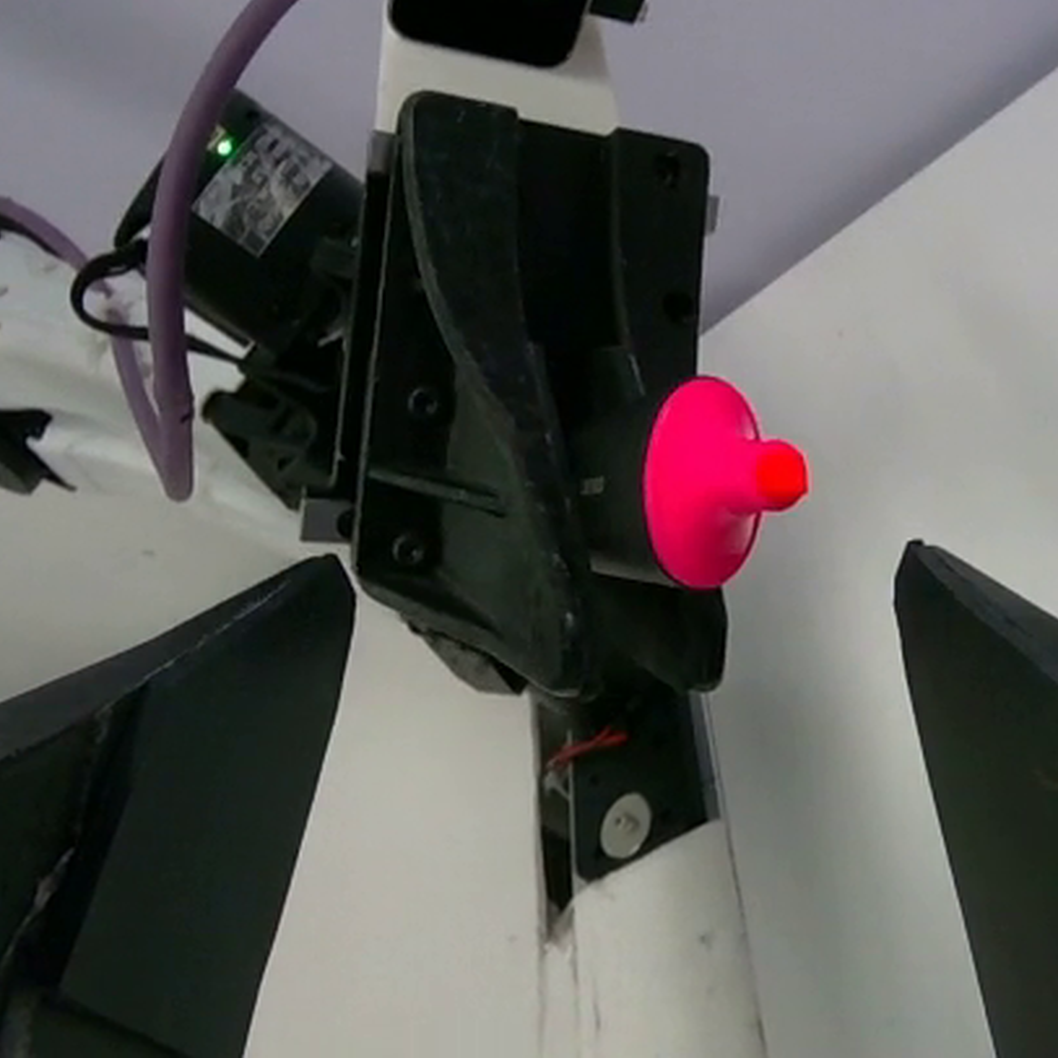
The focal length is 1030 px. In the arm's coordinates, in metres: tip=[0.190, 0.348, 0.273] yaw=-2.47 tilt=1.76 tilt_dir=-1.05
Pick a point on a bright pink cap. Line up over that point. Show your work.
Bright pink cap: at (713, 474)
Spot straight below the gripper: (665, 614)
Offset right in the picture ≈ 0.027 m
Offset up in the picture ≈ -0.014 m (measured in the arm's xy plane; from this camera angle, the point appears above the landing spot)
Picture right, in the arm's axes = (cos(yaw), sin(yaw)) = (cos(-2.47), sin(-2.47)) = (-0.783, -0.622)
Picture up, in the arm's axes = (-sin(yaw), cos(yaw)) = (0.622, -0.783)
Move = offset right * picture right + offset up * picture up = 0.027 * (-0.783, -0.622) + (-0.014) * (0.622, -0.783) = (-0.030, -0.006) m
Target = tip + move = (0.190, 0.348) + (-0.030, -0.006) = (0.160, 0.342) m
Length of the move = sqrt((-0.030)^2 + (-0.006)^2) = 0.031 m
Lined up before moving (within 0.02 m)? 0.031 >= 0.02, so no
